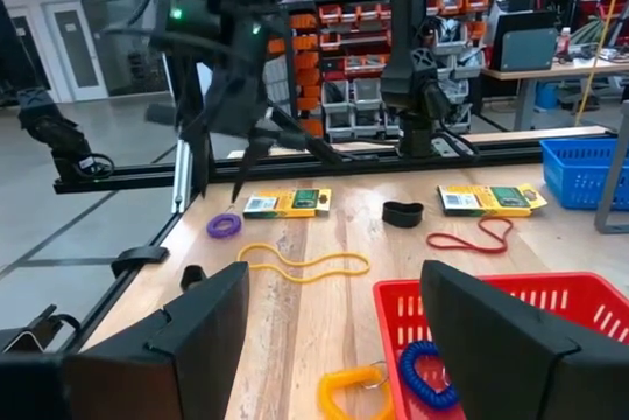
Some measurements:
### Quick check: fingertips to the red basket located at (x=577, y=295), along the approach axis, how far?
12.6 centimeters more.

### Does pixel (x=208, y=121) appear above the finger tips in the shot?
Yes.

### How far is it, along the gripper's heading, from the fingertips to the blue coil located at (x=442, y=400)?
Estimated 8.1 centimeters.

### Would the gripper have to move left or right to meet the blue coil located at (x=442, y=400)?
Going by the photo, right.

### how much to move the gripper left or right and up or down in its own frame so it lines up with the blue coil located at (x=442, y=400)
To line the gripper up with the blue coil located at (x=442, y=400) in its own frame, it should move 7.9 centimeters to the right and 13.6 centimeters down.

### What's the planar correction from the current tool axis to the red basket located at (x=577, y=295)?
Move 18.3 centimeters to the right and 9.0 centimeters down.

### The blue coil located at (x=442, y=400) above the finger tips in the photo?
No.

